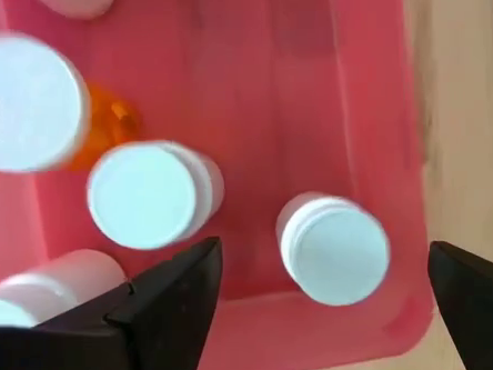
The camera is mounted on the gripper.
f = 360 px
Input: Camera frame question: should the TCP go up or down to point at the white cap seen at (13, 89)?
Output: up
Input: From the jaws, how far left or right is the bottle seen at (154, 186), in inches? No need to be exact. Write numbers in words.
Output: two inches left
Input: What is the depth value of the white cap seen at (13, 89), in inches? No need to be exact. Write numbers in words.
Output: five inches
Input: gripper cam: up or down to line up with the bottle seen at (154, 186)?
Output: up
